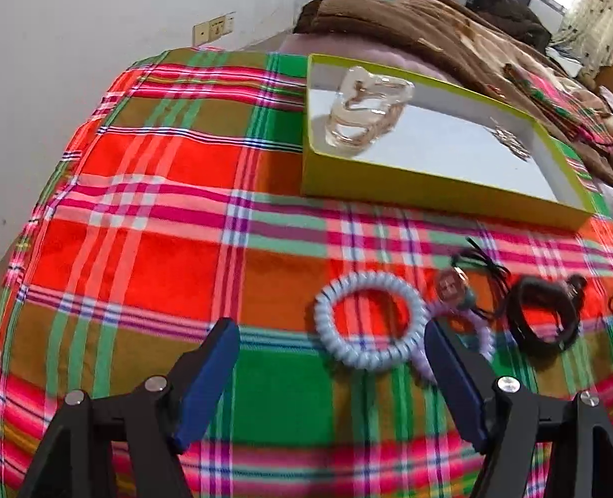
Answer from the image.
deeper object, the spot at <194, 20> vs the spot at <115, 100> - the spot at <194, 20>
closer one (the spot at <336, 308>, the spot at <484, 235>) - the spot at <336, 308>
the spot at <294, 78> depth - 266 mm
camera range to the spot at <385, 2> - 452 mm
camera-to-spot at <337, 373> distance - 131 mm
